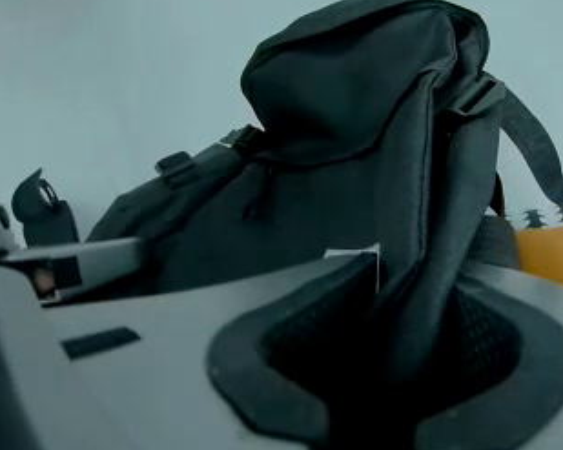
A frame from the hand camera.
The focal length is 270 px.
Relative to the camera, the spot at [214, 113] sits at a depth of 79.0 centimeters.
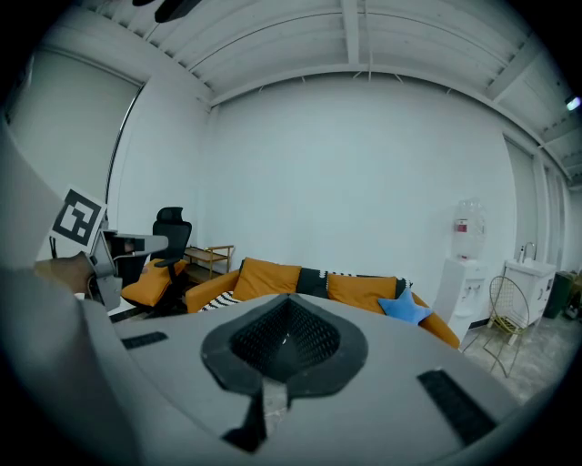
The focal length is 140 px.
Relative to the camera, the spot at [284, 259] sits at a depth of 123.2 centimeters.
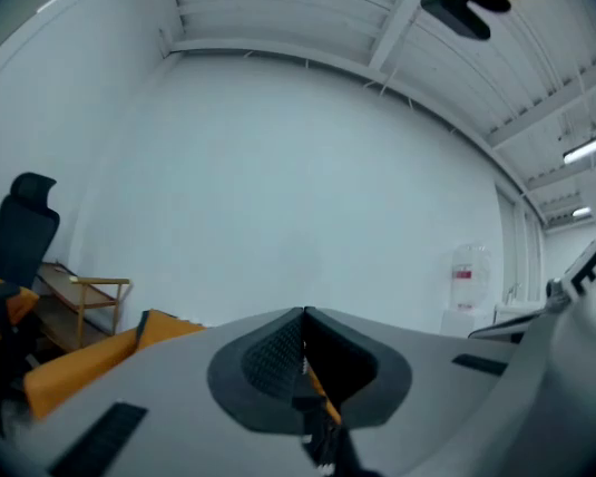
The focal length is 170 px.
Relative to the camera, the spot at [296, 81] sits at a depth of 103.1 centimeters.
